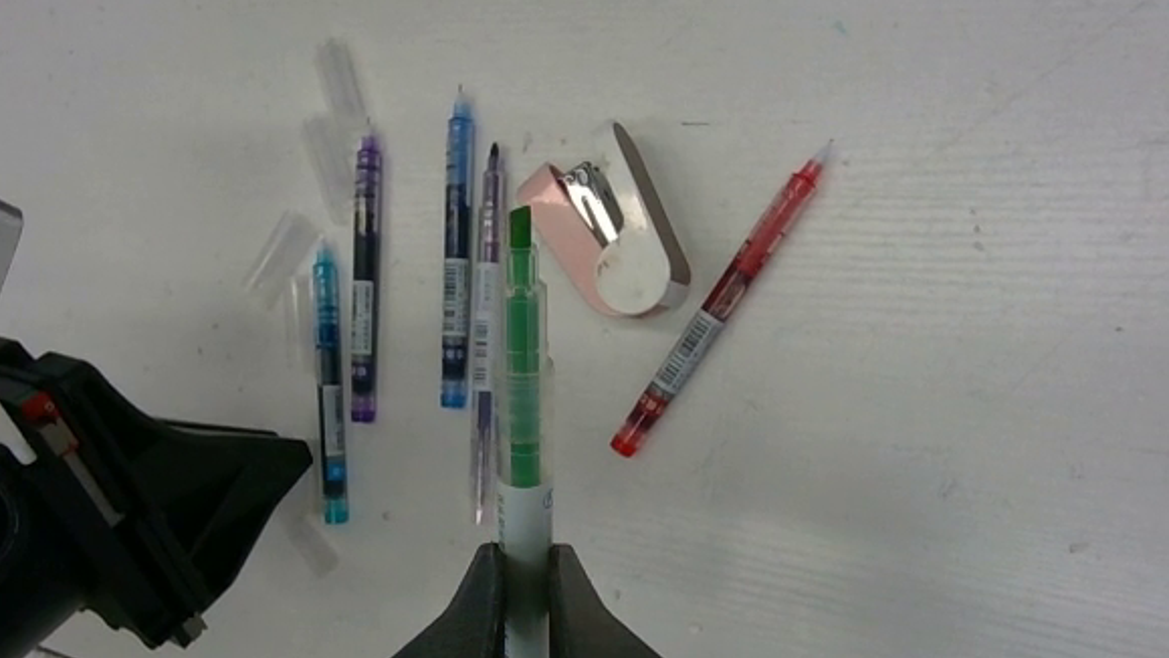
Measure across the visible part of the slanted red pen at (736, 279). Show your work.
Physical span ~ 12.3 cm
Opposite edges: (620, 453), (828, 143)
Apparent span = sqrt((828 - 620)**2 + (453 - 143)**2) = 373 px
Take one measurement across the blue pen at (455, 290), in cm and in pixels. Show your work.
Physical span ~ 12.0 cm
Opposite edges: (453, 406), (461, 94)
Apparent span = sqrt((461 - 453)**2 + (406 - 94)**2) = 312 px
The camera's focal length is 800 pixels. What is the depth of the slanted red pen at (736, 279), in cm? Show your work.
Distance from the camera = focal length * physical span / apparent span = 800 * 12.3 / 373 = 26.4 cm
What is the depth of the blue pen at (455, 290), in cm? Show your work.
Distance from the camera = focal length * physical span / apparent span = 800 * 12.0 / 312 = 30.8 cm
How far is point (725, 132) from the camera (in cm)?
26.6
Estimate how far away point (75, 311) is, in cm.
40.2
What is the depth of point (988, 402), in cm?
24.3
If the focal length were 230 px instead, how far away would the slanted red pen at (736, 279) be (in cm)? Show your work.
Distance from the camera = focal length * physical span / apparent span = 230 * 12.3 / 373 = 7.6 cm
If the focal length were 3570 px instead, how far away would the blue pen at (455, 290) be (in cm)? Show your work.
Distance from the camera = focal length * physical span / apparent span = 3570 * 12.0 / 312 = 137.3 cm
